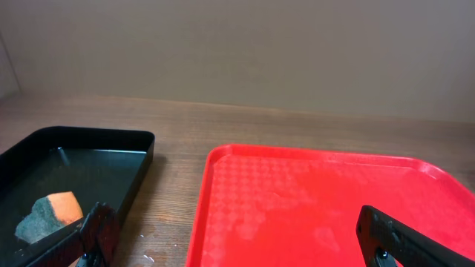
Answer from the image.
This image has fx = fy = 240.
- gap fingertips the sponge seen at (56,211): 24 cm
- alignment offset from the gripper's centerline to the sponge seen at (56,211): left 18 cm; down 10 cm
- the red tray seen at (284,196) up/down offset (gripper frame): down 16 cm
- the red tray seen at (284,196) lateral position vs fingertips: right 7 cm
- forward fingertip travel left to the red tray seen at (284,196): 20 cm
